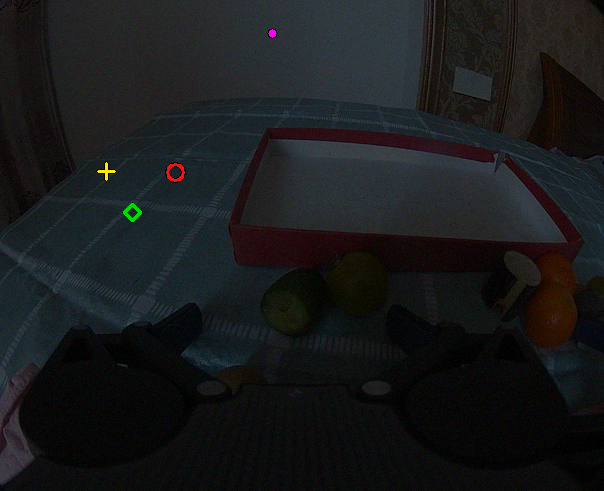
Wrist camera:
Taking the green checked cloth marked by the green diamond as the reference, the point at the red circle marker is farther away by 60 mm.
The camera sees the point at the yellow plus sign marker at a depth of 314 mm.
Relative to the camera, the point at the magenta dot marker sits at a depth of 650 mm.
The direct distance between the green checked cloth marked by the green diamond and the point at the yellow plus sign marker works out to 145 mm.
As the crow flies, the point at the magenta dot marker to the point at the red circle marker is 629 mm.
